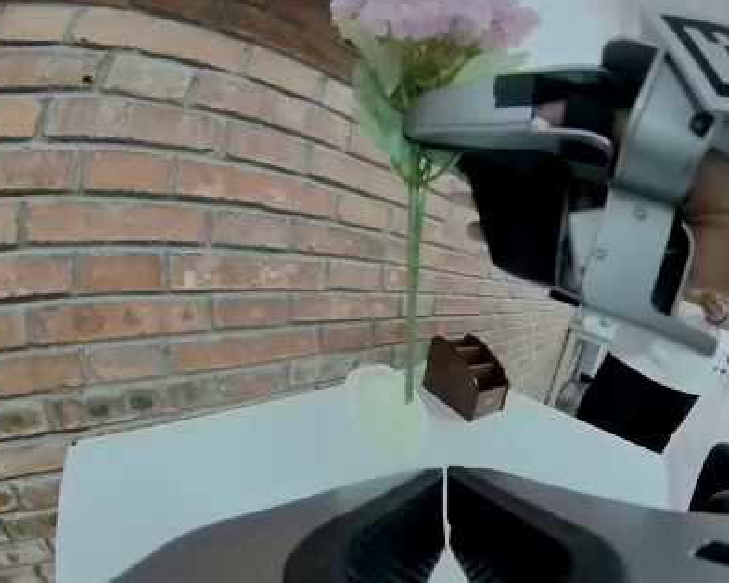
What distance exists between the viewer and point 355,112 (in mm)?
461

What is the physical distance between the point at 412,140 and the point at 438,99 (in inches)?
0.93

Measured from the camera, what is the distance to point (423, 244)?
62.3 centimetres

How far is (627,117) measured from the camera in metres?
0.071

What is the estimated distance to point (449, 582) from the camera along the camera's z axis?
175mm

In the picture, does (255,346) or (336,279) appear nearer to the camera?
(255,346)

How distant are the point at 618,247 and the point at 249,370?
0.485m

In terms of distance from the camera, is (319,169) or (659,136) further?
(319,169)

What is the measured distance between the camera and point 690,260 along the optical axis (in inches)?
2.42

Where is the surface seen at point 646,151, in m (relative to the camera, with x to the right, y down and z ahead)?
(0.091, -0.055, 0.063)

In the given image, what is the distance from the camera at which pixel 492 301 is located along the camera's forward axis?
868 millimetres

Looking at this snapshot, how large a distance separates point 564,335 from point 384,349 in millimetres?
1802

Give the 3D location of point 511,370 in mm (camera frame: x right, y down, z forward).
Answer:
(665, 357, 1126)

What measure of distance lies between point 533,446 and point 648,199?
0.465m

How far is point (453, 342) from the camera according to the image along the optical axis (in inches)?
21.81

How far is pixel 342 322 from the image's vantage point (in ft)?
1.762

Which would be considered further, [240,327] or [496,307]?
[496,307]

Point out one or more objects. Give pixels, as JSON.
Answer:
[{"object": "long stem", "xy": [410, 272]}, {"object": "vase", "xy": [379, 390]}]
